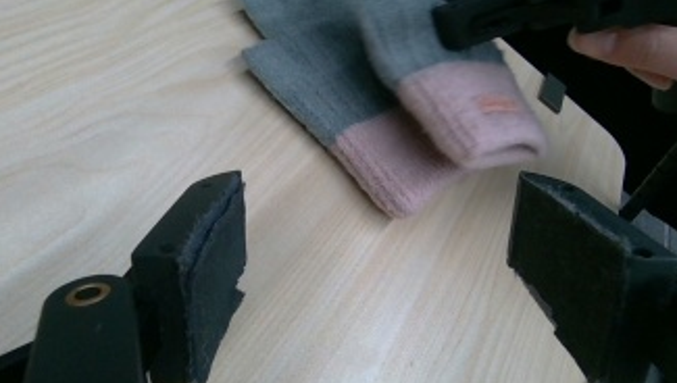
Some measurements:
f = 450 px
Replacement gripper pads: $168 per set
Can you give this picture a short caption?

Grey and pink knitted items lie on a pale wooden table as a second black gripper reaches in.

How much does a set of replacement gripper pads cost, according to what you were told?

$168 per set

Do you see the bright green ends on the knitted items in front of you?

The knitted items do have ends in a different colour, but they are pink rather than bright green.

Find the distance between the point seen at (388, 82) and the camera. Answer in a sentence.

The estimated depth of the point seen at (388, 82) from the camera is 21.1 cm.

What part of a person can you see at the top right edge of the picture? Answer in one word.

Hand

